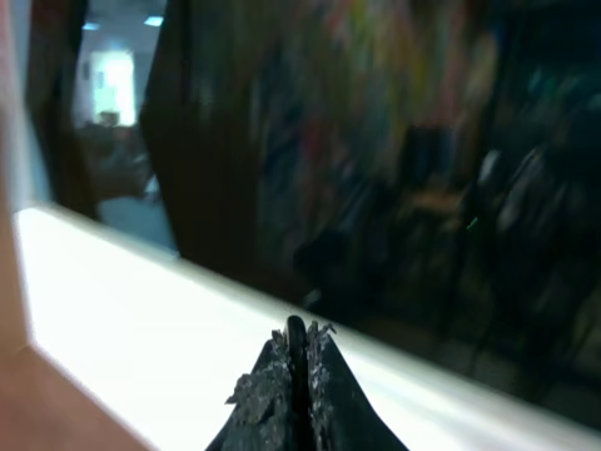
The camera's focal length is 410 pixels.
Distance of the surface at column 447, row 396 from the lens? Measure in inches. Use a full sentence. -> From the viewpoint of this photo, the surface at column 447, row 396 is 16.3 inches away.
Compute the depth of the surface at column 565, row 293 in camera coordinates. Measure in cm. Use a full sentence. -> The distance from the camera to the surface at column 565, row 293 is 43.0 centimetres.
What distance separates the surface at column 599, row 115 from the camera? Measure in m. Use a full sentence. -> In camera coordinates, the surface at column 599, row 115 has a depth of 0.401 metres.
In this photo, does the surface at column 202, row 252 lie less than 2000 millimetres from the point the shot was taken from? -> Yep.
